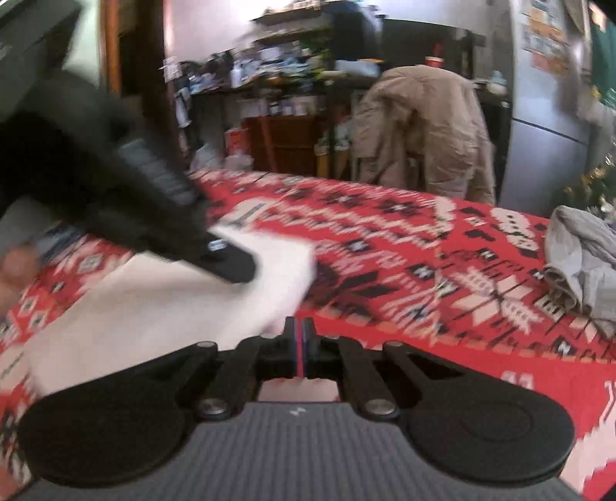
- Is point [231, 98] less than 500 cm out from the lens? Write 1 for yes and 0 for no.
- 1
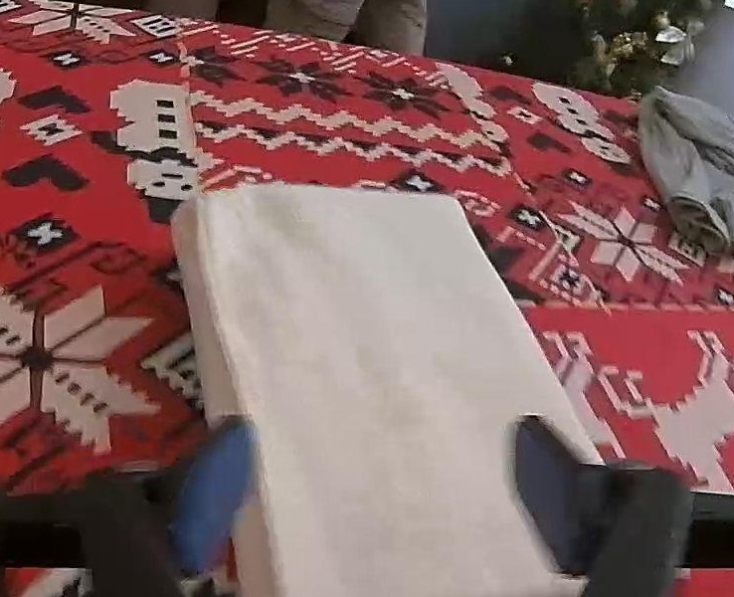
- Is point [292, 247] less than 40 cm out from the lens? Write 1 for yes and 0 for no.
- 1
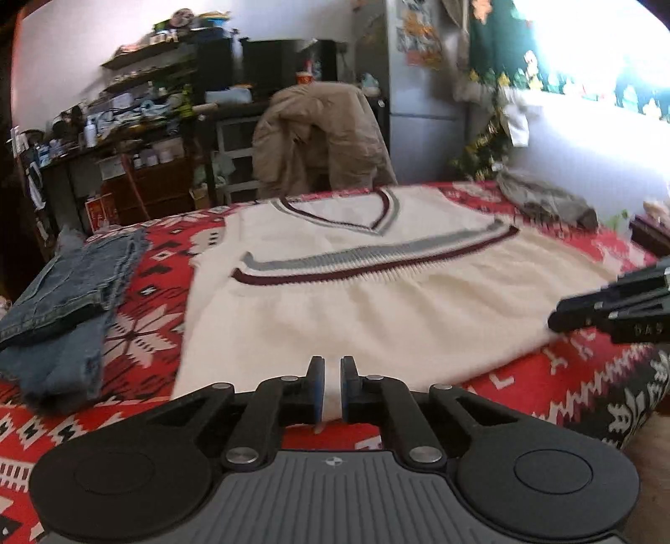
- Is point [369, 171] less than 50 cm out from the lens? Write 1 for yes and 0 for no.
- 0
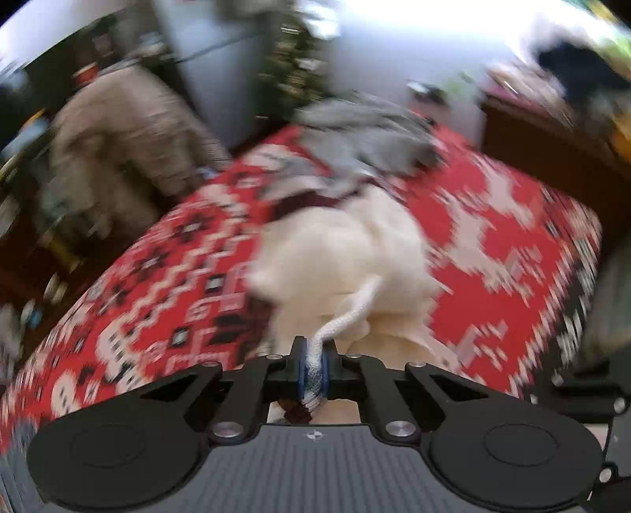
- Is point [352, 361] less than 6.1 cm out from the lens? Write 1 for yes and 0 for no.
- 0
